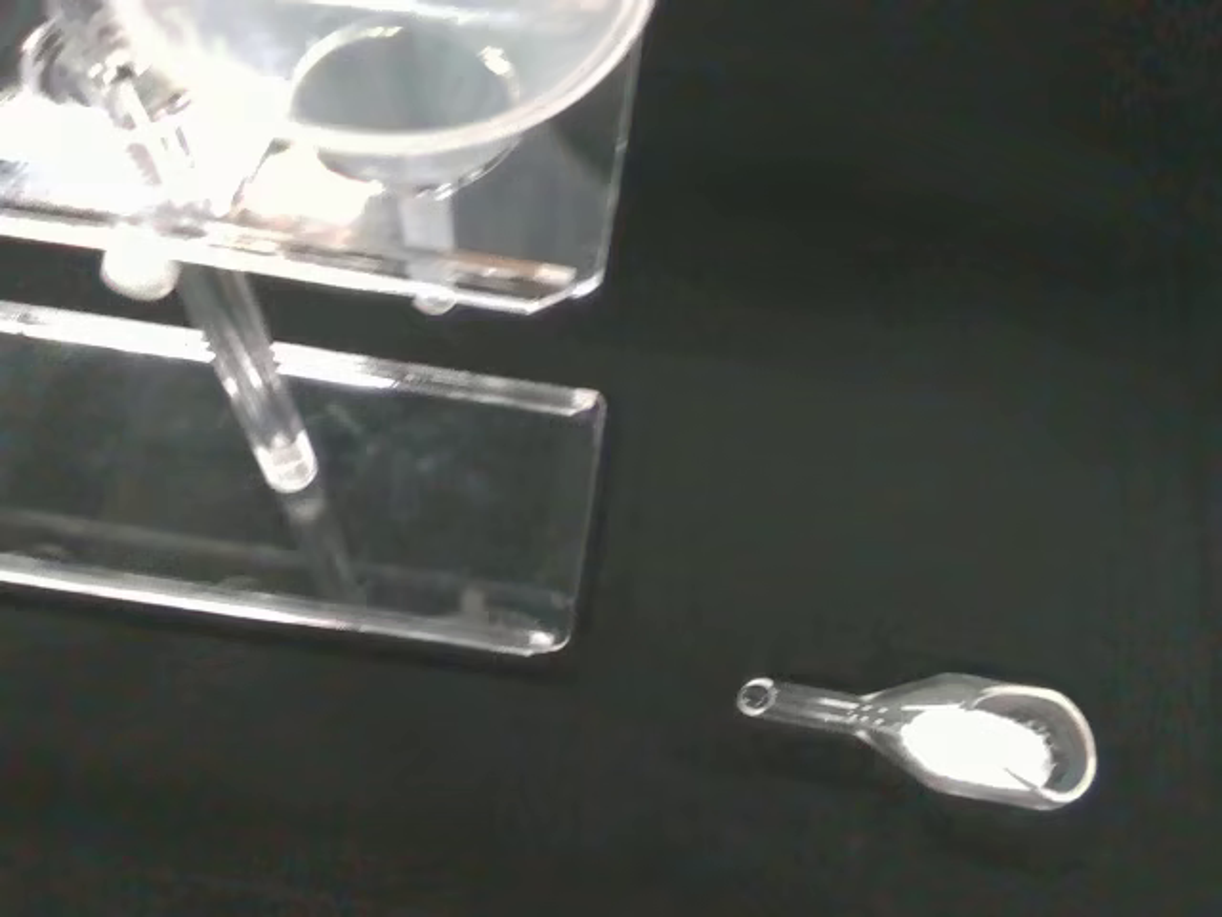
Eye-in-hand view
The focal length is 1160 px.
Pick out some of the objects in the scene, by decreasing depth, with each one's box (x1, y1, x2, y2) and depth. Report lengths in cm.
glass weighing funnel: [737, 674, 1098, 810], 36.3 cm
clear glass tube: [178, 266, 319, 493], 29.7 cm
clear plastic funnel: [111, 0, 653, 185], 22.0 cm

